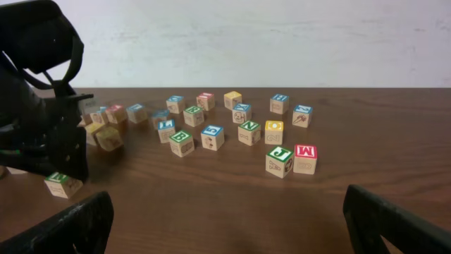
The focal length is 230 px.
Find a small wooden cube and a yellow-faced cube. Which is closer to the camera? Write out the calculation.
Small wooden cube: pixel (279, 157), depth ≈ 32.3 cm
Yellow-faced cube: pixel (275, 125), depth ≈ 39.2 cm
Compare the depths: 32.3 < 39.2
Answer: small wooden cube
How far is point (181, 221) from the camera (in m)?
0.282
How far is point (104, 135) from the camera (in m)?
0.408
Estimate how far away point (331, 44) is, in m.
0.532
